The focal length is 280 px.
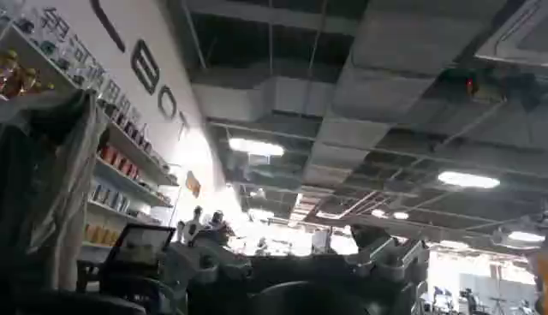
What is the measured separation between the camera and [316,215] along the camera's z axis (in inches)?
104.79

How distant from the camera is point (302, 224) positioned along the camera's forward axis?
2638 mm

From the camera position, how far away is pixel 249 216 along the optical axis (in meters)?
2.647

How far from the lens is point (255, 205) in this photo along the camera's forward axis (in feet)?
8.730

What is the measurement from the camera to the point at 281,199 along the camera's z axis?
8.706 ft
